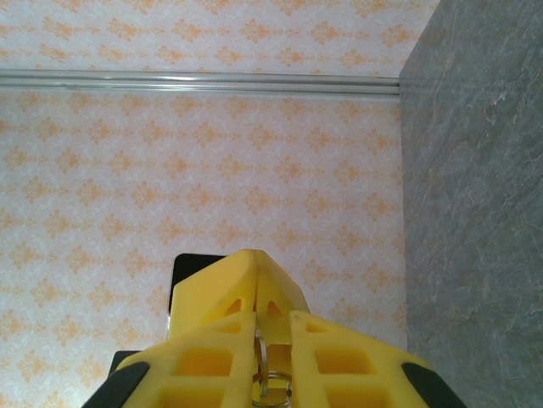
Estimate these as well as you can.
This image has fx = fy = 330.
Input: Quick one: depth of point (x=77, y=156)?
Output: 73.7 centimeters
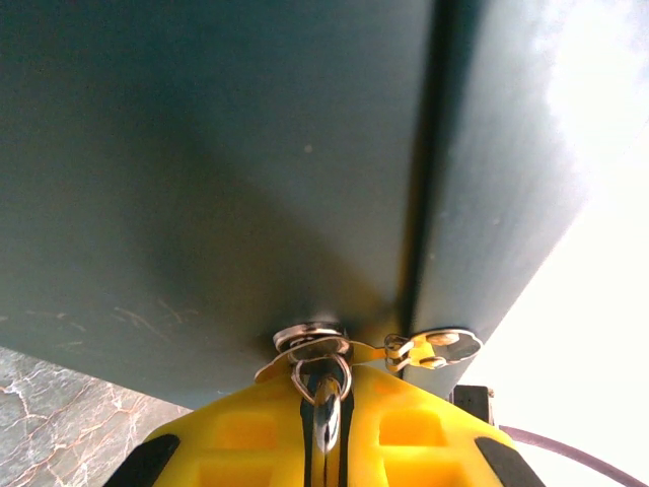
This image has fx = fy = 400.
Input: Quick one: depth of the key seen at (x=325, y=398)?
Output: 6.8 centimeters
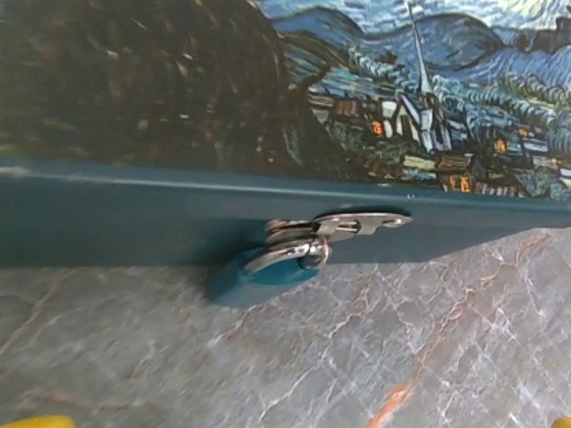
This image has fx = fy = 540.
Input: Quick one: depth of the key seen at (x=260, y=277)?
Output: 13.7 centimeters
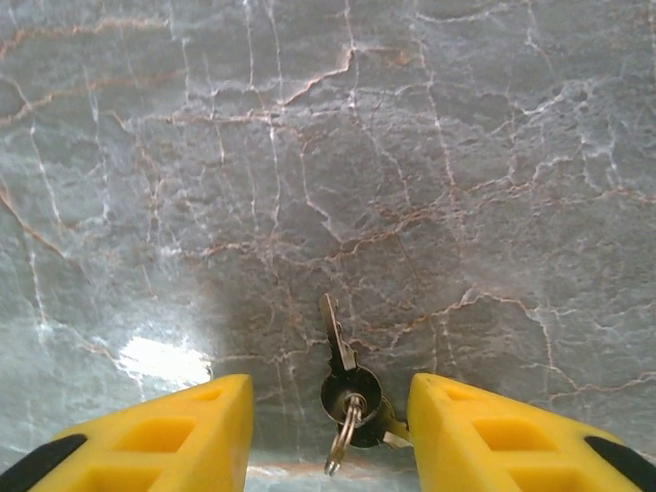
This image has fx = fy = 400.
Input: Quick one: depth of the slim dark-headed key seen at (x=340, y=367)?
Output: 9.3 centimeters
